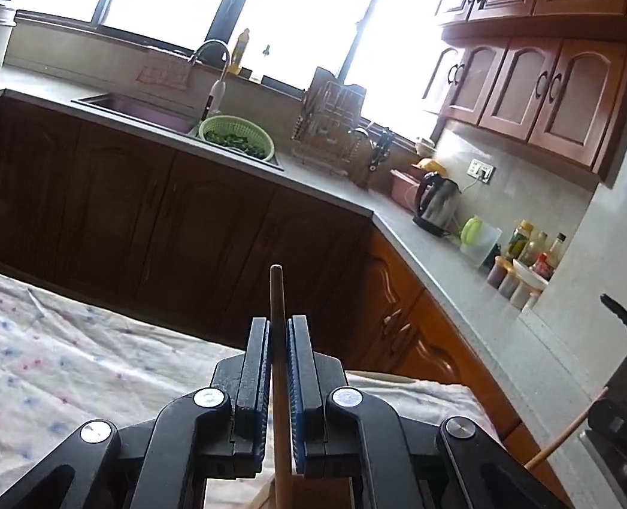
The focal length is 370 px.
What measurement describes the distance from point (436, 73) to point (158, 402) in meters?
1.855

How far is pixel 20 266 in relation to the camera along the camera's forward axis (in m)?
1.139

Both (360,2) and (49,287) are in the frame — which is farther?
(360,2)

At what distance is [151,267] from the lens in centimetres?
126.6

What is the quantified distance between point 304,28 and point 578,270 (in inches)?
64.69

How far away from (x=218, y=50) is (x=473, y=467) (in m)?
1.767

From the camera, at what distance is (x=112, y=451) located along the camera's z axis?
0.197ft

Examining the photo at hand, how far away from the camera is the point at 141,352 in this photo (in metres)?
0.372

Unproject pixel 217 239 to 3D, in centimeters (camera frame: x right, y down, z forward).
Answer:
(-33.4, -5.2, 126.3)

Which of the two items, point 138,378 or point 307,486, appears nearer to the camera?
point 307,486

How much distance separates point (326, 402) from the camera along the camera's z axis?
0.083 metres

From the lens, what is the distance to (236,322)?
56.27 inches

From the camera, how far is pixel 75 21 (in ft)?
4.332

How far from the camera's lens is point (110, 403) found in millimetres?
296

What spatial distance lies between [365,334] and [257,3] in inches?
63.91

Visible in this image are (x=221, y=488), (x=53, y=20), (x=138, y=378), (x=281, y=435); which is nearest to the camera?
(x=281, y=435)

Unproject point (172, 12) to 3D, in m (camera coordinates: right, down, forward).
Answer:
(-0.686, -1.222, 1.481)

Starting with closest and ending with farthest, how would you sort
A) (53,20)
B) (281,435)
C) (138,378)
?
(281,435), (138,378), (53,20)

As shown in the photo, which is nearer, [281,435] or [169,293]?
[281,435]

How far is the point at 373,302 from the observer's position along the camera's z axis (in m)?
1.148

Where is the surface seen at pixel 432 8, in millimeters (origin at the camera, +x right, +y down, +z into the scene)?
(672, -1283, 1583)

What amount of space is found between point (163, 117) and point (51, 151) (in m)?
0.515

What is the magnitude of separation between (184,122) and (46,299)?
1.218 metres
